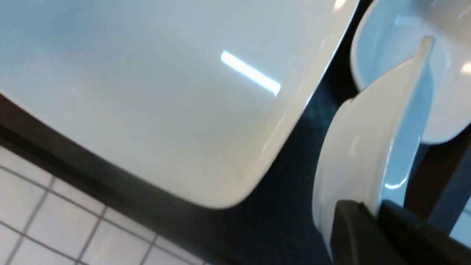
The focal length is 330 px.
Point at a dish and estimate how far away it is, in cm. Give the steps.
Location: (172, 82)
Endpoints: (16, 104), (305, 104)
Apparent span = 305 - 16 = 289 px
Actual span ≈ 22.2 cm
Distance = focal length * actual span / apparent span = 330 * 22.2 / 289 = 25.3 cm
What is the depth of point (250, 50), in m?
0.279
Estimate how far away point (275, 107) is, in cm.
28.4
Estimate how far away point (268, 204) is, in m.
0.289
